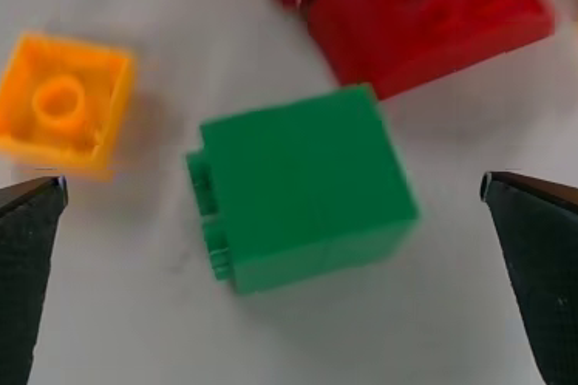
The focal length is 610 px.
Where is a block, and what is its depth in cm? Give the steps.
Location: (300, 190)
Edges: (201, 215), (397, 164)
Size in the image = √((397 − 201)² + (215 − 164)²) = 203 px
Actual size ≈ 4.2 cm
Depth = focal length × actual size / size in the image = 610 × 4.2 / 203 = 12.6 cm
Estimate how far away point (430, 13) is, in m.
0.151
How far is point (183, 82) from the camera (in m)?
0.167
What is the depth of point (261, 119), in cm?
12.7
